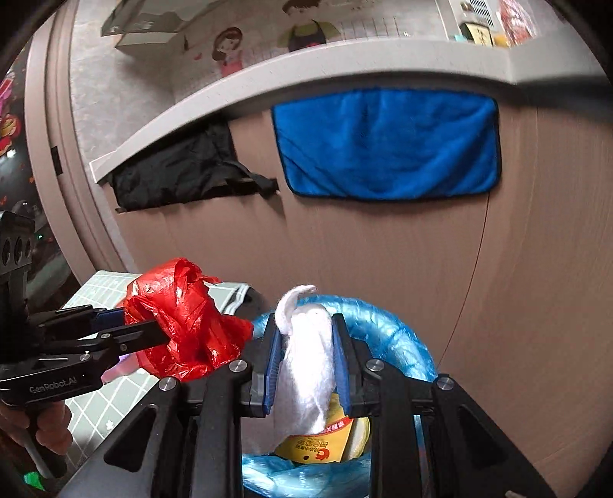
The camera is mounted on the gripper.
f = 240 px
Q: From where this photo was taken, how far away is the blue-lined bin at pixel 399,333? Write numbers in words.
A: Twenty-three centimetres.
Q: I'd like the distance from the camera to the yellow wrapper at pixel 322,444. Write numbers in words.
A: Twenty-four centimetres.
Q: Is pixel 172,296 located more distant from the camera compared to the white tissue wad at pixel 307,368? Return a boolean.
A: True
